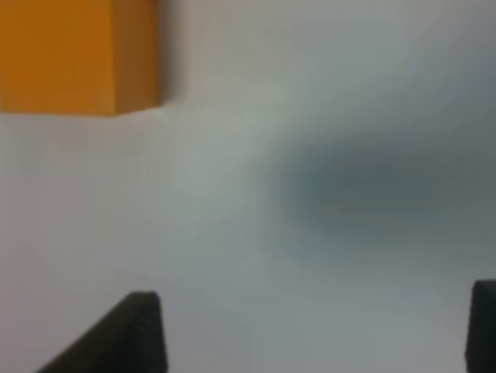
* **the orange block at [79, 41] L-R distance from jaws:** Left by 6.7 cm
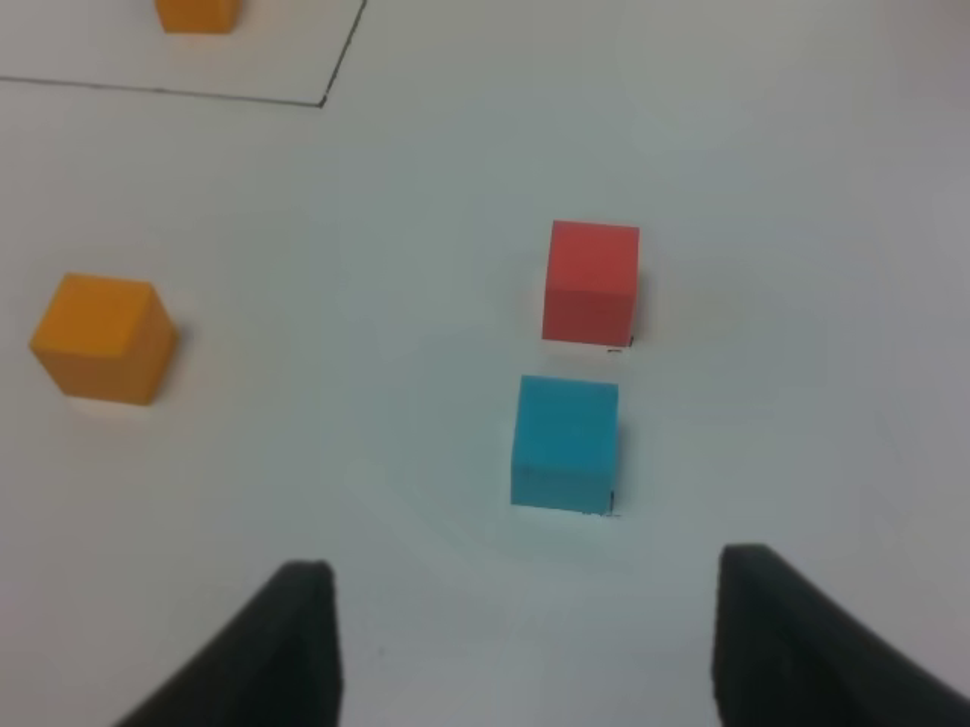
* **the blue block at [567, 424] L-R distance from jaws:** Right by 3.7 cm
